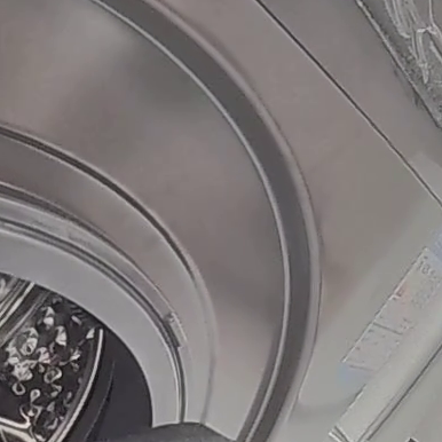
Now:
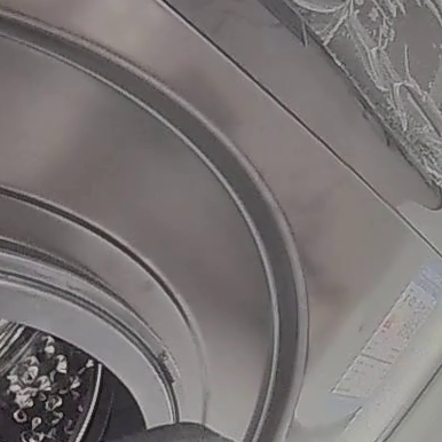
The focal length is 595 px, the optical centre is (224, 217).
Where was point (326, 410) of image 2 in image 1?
[333, 384]
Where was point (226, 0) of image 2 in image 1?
out of view
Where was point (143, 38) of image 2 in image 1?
out of view
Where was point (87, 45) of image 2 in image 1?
out of view
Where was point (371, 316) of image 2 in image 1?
[384, 283]
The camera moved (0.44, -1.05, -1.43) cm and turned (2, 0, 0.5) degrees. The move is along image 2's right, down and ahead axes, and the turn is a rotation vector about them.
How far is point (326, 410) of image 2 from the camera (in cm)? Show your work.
Same point in image 1: (333, 384)
Lens distortion: too large to triangulate
Depth by eye: about 36.8 cm
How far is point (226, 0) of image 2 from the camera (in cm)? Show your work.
Same point in image 1: out of view, so can't triangulate
Depth by eye: about 17.2 cm
